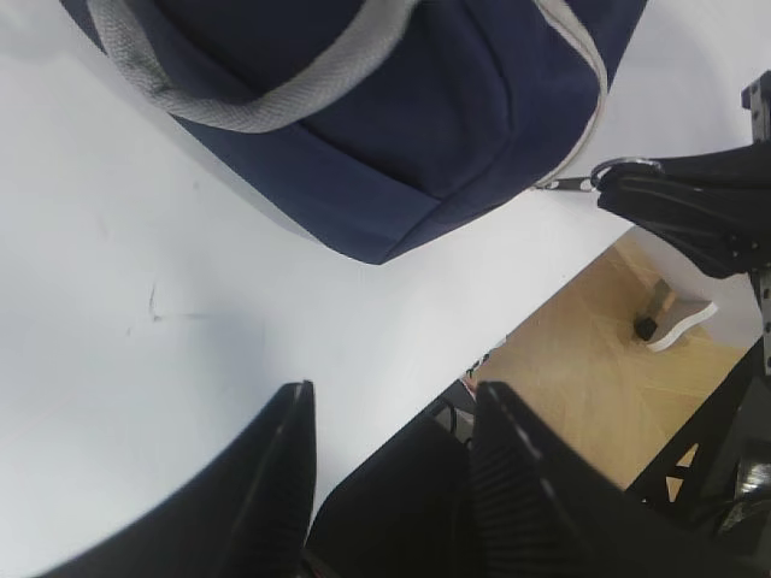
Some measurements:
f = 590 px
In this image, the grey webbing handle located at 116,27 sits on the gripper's left.
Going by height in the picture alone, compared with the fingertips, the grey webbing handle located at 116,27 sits higher.
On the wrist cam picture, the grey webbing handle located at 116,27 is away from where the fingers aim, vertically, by 3.0 inches up.
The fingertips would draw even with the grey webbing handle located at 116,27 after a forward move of 3.6 inches.
